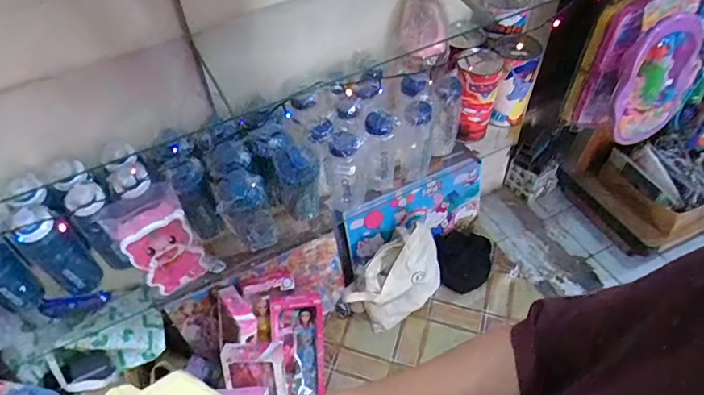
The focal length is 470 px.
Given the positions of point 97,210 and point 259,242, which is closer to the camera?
point 97,210

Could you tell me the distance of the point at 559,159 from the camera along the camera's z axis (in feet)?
5.014

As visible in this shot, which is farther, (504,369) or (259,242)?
(259,242)

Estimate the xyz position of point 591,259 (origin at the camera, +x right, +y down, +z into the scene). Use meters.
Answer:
(0.779, 0.203, 1.531)

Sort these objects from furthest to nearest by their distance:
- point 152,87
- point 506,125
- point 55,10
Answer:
point 506,125 → point 152,87 → point 55,10

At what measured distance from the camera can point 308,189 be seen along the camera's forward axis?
95.9 cm

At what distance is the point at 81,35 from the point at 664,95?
1.214 metres

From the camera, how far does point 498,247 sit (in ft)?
5.318

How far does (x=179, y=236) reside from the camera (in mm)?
884

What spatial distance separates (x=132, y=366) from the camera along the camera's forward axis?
113.2cm

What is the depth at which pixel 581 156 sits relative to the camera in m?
1.485

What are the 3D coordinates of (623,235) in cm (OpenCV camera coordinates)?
(86.9, 12.3, 150.5)

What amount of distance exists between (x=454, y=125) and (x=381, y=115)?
9.59 inches

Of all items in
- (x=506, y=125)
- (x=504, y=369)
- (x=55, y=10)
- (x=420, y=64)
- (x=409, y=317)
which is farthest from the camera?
(x=409, y=317)

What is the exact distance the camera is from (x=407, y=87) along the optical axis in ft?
3.281

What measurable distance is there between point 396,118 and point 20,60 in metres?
0.701

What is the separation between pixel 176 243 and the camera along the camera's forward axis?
2.912ft

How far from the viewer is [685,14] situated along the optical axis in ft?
3.069

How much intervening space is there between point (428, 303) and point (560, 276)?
44.7 cm

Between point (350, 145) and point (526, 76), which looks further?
point (526, 76)

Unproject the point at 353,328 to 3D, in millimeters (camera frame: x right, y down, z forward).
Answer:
(5, 408, 1461)

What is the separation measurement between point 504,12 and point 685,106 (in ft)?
1.978

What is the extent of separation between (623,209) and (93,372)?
1.547 m
